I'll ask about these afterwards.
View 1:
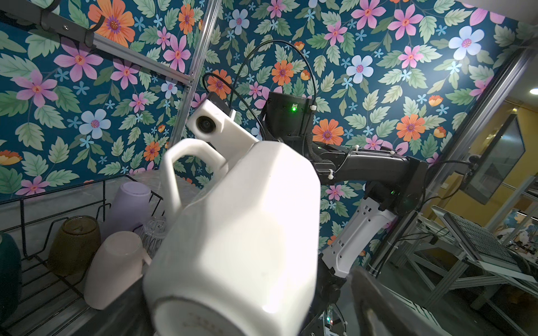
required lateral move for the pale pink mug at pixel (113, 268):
left
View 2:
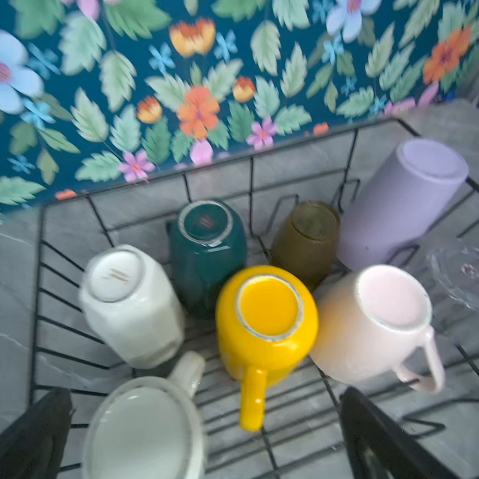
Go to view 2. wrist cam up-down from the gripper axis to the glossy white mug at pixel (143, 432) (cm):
down: 10
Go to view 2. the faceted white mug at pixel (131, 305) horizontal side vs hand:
left
